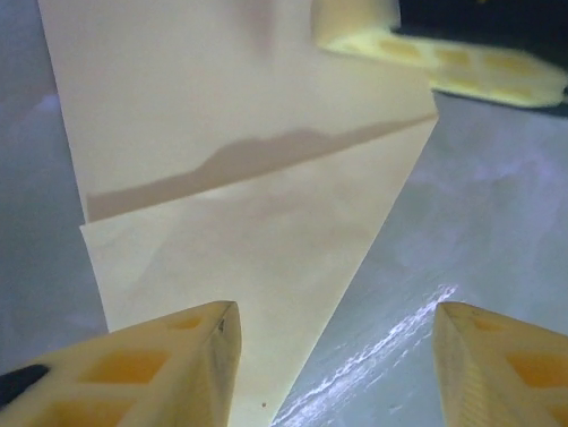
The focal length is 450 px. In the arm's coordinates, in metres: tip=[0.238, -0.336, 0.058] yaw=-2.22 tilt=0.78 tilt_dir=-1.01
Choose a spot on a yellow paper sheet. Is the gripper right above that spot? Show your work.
Yellow paper sheet: pixel (277, 242)
Going straight down, the gripper lands at: (289, 282)
Offset right in the picture ≈ -0.004 m
Offset up in the picture ≈ 0.012 m
Picture right, in the arm's axes = (cos(yaw), sin(yaw)) = (cos(-2.22), sin(-2.22)) = (-0.605, -0.797)
Picture up, in the arm's axes = (-sin(yaw), cos(yaw)) = (0.797, -0.605)
Move = offset right · picture right + offset up · picture up = -0.004 · (-0.605, -0.797) + 0.012 · (0.797, -0.605) = (0.012, -0.004) m
Goal = tip + move = (0.238, -0.336) + (0.012, -0.004) = (0.250, -0.340) m
Length of the move = √(0.012² + (-0.004)²) = 0.013 m
Lined up (within 0.02 m)? 0.013 < 0.02, so yes
